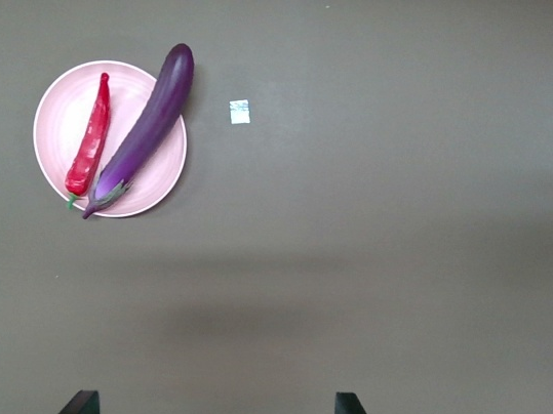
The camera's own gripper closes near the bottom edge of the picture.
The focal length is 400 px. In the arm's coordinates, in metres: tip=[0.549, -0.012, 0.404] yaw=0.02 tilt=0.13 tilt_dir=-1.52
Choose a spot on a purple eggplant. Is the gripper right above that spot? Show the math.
Purple eggplant: at (162, 110)
Where the gripper would land: (235, 232)
Gap right in the picture ≈ -0.083 m
Gap up in the picture ≈ 0.162 m
Picture right, in the arm's axes = (cos(yaw), sin(yaw)) = (cos(0.02), sin(0.02)) = (1.000, 0.020)
Picture up, in the arm's axes = (-sin(yaw), cos(yaw)) = (-0.020, 1.000)
Move = gap right × picture right + gap up × picture up = -0.083 × (1.000, 0.020) + 0.162 × (-0.020, 1.000) = (-0.086, 0.160) m
New position = tip + move = (0.549, -0.012) + (-0.086, 0.160) = (0.463, 0.148) m
Length of the move = √((-0.086)² + 0.160²) = 0.182 m
Lined up (within 0.02 m)? 0.182 ≥ 0.02, so no
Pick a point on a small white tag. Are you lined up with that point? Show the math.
Small white tag: at (239, 108)
Where the gripper would land: (235, 232)
Gap right in the picture ≈ 0.009 m
Gap up in the picture ≈ 0.170 m
Picture right, in the arm's axes = (cos(yaw), sin(yaw)) = (cos(0.02), sin(0.02)) = (1.000, 0.020)
Picture up, in the arm's axes = (-sin(yaw), cos(yaw)) = (-0.020, 1.000)
Move = gap right × picture right + gap up × picture up = 0.009 × (1.000, 0.020) + 0.170 × (-0.020, 1.000) = (0.006, 0.170) m
New position = tip + move = (0.549, -0.012) + (0.006, 0.170) = (0.555, 0.158) m
Length of the move = √(0.006² + 0.170²) = 0.170 m
Lined up (within 0.02 m)? 0.170 ≥ 0.02, so no
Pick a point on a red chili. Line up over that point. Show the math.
Red chili: at (80, 176)
Where the gripper would land: (235, 232)
Gap right in the picture ≈ -0.199 m
Gap up in the picture ≈ 0.084 m
Picture right, in the arm's axes = (cos(yaw), sin(yaw)) = (cos(0.02), sin(0.02)) = (1.000, 0.020)
Picture up, in the arm's axes = (-sin(yaw), cos(yaw)) = (-0.020, 1.000)
Move = gap right × picture right + gap up × picture up = -0.199 × (1.000, 0.020) + 0.084 × (-0.020, 1.000) = (-0.201, 0.080) m
New position = tip + move = (0.549, -0.012) + (-0.201, 0.080) = (0.348, 0.068) m
Length of the move = √((-0.201)² + 0.080²) = 0.216 m
Lined up before moving (within 0.02 m)? 0.216 ≥ 0.02, so no
